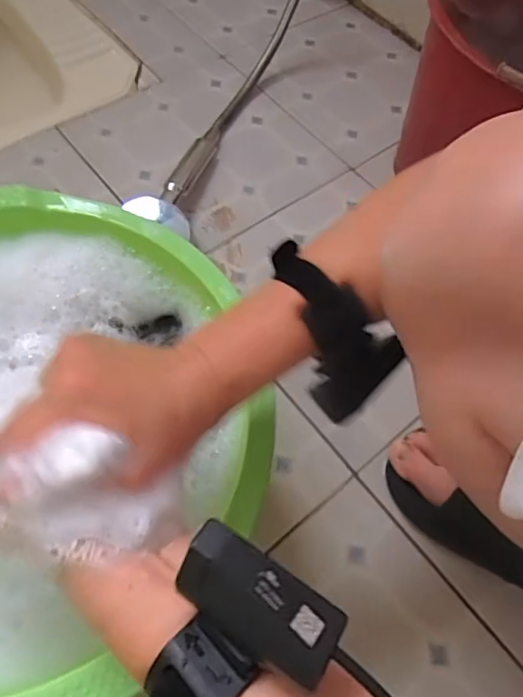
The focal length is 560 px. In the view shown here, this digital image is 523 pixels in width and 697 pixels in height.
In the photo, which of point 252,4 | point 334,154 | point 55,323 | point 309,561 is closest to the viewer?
point 55,323

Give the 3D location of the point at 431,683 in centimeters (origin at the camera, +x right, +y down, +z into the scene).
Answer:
(13.9, 27.4, 52.2)

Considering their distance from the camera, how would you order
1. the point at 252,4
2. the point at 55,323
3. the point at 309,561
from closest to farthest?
the point at 55,323 < the point at 309,561 < the point at 252,4

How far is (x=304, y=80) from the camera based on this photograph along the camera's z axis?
33.33 inches

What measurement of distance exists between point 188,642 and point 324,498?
32.7 cm

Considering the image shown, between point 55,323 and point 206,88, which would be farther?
point 206,88

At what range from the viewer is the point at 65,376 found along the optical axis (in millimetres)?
286

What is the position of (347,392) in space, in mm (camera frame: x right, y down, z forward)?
(52, 25, 362)

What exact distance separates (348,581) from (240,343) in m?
0.312

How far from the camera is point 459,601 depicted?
1.813 ft

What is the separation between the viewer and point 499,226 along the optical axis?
0.646 feet

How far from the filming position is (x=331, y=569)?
0.551 metres

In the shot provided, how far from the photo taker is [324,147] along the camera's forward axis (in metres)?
0.796

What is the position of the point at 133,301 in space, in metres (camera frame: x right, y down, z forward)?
(-0.114, -0.043, 0.489)

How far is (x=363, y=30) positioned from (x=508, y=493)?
926 millimetres

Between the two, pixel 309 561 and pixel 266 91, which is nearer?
pixel 309 561

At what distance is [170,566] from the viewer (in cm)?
29.8

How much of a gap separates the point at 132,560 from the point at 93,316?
242 millimetres

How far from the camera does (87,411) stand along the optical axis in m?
0.281

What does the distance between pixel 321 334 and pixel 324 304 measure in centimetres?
2.0

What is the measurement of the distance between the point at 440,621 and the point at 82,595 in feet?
1.219

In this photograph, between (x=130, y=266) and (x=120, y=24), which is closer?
(x=130, y=266)

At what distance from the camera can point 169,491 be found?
308 mm
